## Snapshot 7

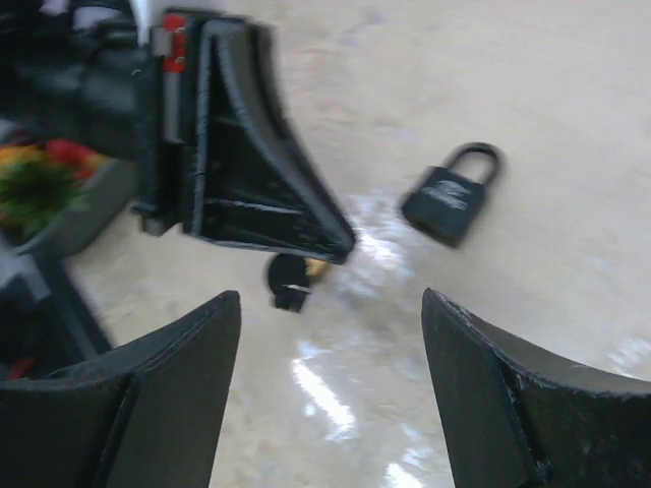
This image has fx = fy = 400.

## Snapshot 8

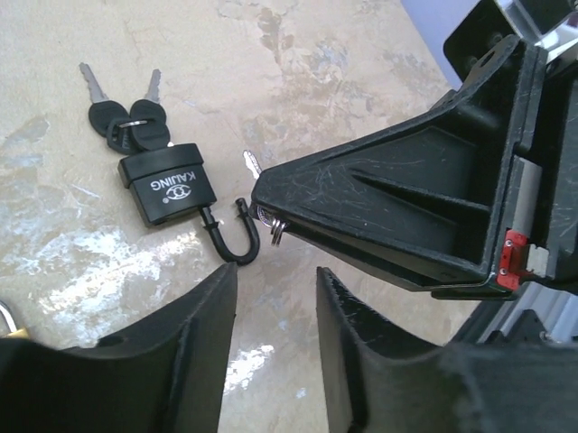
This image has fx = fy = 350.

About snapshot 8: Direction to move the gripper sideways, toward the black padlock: left.
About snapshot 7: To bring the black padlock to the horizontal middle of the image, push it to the left.
